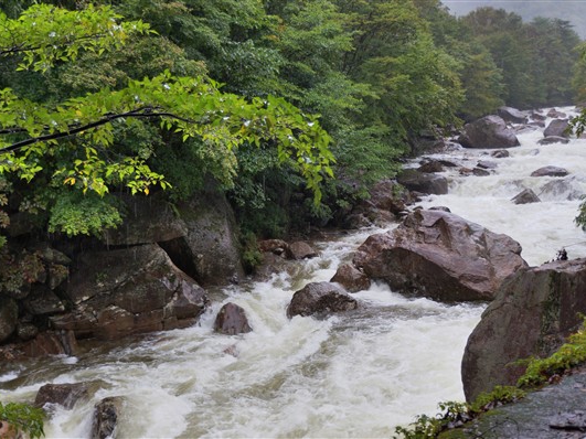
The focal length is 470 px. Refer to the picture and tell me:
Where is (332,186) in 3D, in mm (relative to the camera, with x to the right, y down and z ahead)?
(1341, -1095, 15750)

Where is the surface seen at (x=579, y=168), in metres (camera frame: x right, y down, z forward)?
(13.31, -2.38, 21.41)

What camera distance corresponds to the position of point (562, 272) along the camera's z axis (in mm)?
5581

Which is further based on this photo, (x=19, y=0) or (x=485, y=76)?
(x=485, y=76)

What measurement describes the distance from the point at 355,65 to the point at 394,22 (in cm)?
260

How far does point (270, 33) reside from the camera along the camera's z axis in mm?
15213

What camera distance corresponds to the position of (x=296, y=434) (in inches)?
246

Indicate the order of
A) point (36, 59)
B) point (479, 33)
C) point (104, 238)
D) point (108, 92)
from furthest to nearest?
point (479, 33) > point (104, 238) > point (36, 59) > point (108, 92)

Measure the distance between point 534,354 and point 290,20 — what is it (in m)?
14.6

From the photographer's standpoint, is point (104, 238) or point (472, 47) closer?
point (104, 238)

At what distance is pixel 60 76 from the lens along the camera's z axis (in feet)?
28.6

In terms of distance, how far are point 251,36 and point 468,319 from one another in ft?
35.0

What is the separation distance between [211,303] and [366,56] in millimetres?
15964

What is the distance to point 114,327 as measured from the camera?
9.70 metres

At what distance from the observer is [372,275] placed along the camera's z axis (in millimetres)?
11817

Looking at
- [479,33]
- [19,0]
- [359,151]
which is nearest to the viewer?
[19,0]

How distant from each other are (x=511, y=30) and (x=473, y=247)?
175 feet

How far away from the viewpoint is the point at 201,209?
41.7 ft

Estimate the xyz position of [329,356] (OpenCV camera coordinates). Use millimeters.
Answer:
(655, 2464, 8399)

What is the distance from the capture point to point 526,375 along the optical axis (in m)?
3.63

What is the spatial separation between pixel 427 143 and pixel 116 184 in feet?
80.5

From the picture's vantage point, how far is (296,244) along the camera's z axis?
1439cm

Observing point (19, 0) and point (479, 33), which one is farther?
point (479, 33)
